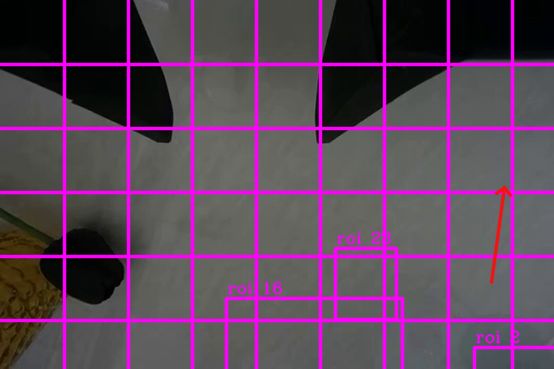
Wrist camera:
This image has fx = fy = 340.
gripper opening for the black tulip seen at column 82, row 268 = 1.7 inches
